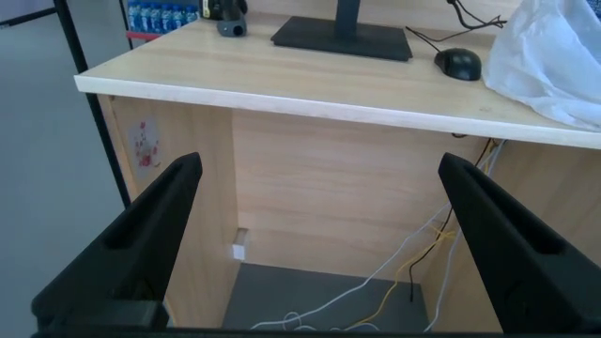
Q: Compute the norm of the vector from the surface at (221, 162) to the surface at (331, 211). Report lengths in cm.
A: About 42.9 cm.
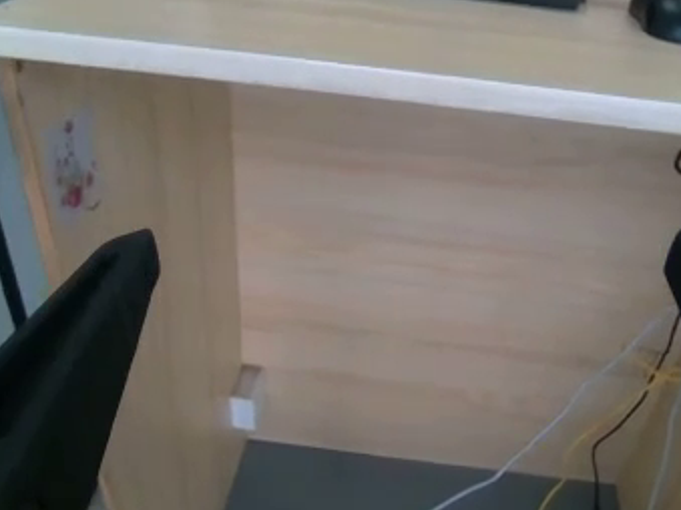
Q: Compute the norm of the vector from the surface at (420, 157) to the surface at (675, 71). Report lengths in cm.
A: About 51.8 cm.
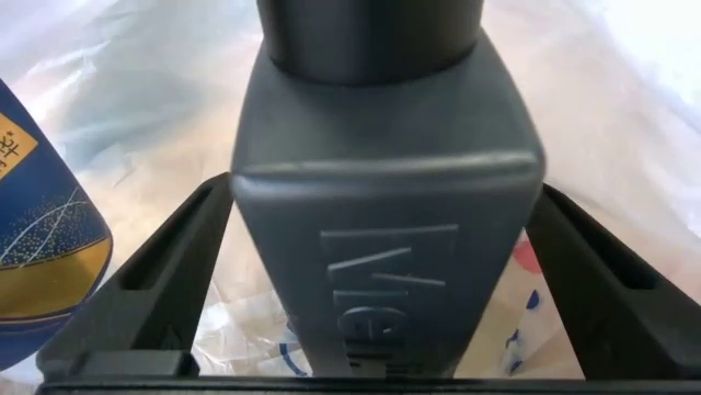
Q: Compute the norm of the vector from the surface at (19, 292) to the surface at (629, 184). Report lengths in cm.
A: About 21.5 cm.
